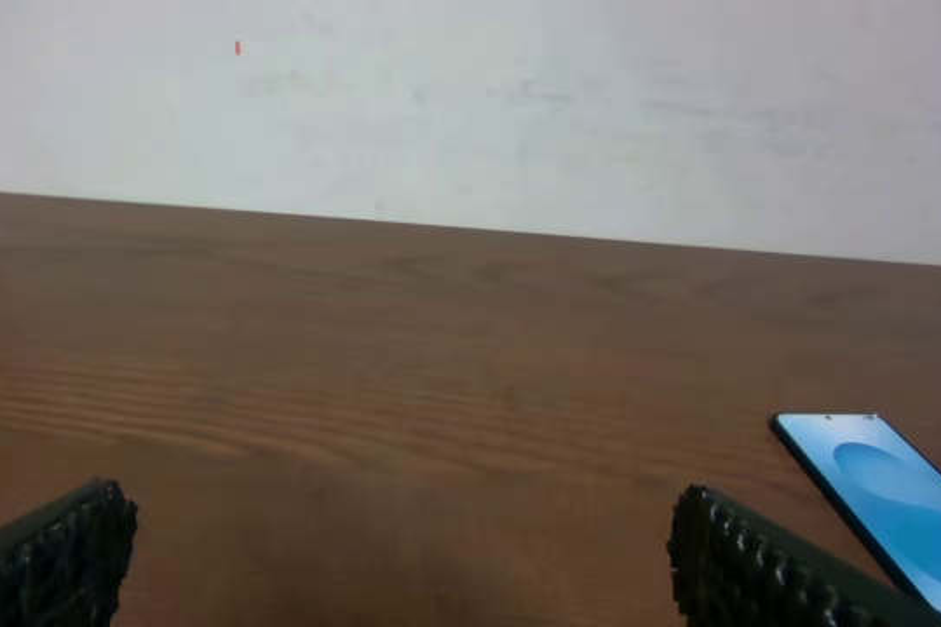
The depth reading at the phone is 12 inches.
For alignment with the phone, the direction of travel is right.
